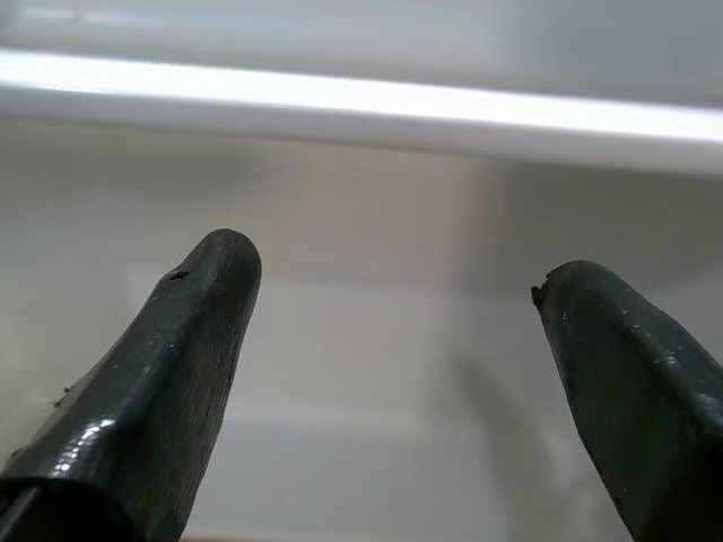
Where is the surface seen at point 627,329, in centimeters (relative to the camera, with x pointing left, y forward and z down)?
(-4.1, 7.1, 1.0)

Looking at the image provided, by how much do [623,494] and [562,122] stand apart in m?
0.068

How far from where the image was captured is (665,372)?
6.2 centimetres

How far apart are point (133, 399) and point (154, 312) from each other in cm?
1.5

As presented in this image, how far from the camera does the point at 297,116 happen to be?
90 mm

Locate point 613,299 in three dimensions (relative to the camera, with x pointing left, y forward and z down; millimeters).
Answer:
(-43, 78, 6)

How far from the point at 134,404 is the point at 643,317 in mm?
74

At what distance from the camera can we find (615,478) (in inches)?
2.69

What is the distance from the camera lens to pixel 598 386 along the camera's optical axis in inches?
3.01

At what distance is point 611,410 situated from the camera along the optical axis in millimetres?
72

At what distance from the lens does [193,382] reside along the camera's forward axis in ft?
0.215

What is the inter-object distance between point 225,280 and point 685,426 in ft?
0.231

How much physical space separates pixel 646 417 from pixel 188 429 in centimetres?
6.5

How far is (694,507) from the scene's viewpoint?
5.7cm

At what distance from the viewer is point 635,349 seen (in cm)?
6.8

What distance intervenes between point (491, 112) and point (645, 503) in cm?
7.0

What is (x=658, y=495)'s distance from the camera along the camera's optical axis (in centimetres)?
6.0

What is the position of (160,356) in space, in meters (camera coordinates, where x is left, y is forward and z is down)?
(0.026, 0.059, 0.012)
